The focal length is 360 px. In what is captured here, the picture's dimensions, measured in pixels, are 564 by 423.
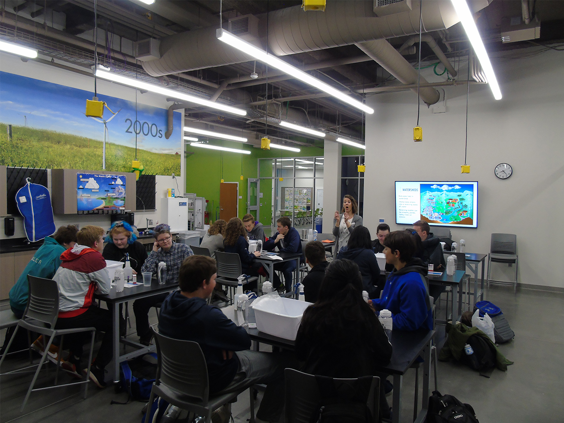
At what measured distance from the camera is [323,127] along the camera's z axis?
33.4 feet

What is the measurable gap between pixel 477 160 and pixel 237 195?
30.5 feet

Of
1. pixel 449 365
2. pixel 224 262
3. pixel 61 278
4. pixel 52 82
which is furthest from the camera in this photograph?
pixel 52 82

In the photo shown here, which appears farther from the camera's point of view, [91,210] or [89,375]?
[91,210]

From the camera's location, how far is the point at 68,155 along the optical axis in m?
6.09

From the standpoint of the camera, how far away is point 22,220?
5547mm

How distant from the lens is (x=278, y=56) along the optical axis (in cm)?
520

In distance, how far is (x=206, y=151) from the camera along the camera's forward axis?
14.2 metres

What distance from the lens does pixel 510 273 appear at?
6.65 meters

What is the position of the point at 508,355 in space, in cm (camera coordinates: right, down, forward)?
(230, 146, 369)

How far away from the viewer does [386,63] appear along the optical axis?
526 cm

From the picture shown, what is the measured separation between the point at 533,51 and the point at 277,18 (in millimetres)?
4874

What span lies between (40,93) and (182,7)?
273 centimetres

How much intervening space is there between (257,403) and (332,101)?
7.95 m

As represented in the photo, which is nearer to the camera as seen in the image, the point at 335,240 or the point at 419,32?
the point at 419,32

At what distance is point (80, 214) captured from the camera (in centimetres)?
610

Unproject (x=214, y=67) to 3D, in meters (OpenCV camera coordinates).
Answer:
(-1.37, -2.91, 7.35)

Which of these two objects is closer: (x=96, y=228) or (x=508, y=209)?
(x=96, y=228)

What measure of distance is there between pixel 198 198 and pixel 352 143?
15.5 feet

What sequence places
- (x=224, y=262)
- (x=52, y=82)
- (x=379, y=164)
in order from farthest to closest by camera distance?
(x=379, y=164) > (x=52, y=82) > (x=224, y=262)

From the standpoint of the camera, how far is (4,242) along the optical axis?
17.4ft

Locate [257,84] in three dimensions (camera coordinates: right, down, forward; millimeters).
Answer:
(-559, -2865, 8211)

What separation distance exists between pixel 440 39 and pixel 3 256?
24.3 ft
